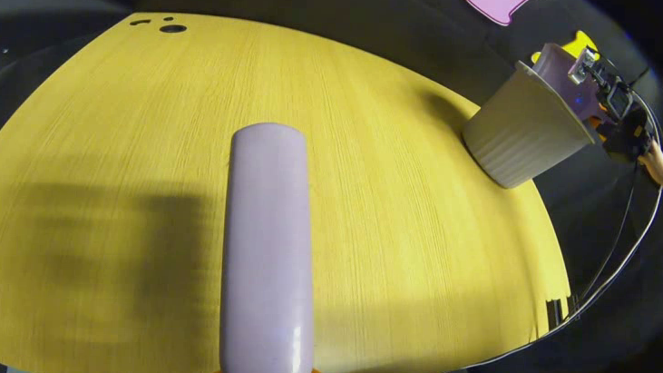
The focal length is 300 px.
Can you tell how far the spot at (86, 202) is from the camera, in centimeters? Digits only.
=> 18.1
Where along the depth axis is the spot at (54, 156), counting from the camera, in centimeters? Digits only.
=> 19.3
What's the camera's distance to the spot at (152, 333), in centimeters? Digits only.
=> 15.2
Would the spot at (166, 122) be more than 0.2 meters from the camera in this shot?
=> Yes.
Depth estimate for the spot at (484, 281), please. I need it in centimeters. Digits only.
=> 35.2
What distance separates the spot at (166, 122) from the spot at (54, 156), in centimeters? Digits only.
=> 13.1
